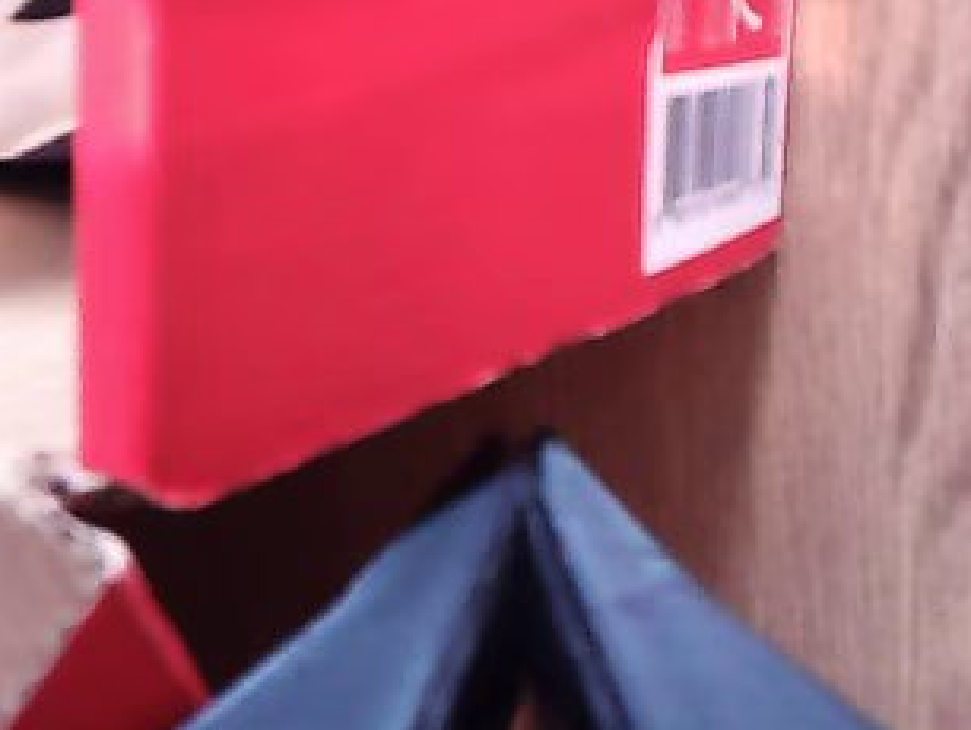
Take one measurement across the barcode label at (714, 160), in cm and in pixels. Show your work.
Real size ≈ 1.9 cm
Edges: (710, 249), (719, 68)
Size in the image = √((719 - 710)² + (249 - 68)²) = 181 px
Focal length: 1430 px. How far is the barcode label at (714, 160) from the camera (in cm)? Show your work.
Distance = focal length × real size / size in the image = 1430 × 1.9 / 181 = 15.0 cm
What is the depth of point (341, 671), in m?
0.089
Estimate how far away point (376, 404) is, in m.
0.099
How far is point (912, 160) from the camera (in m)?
0.172
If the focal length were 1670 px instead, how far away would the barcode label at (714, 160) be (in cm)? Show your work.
Distance = focal length × real size / size in the image = 1670 × 1.9 / 181 = 17.5 cm
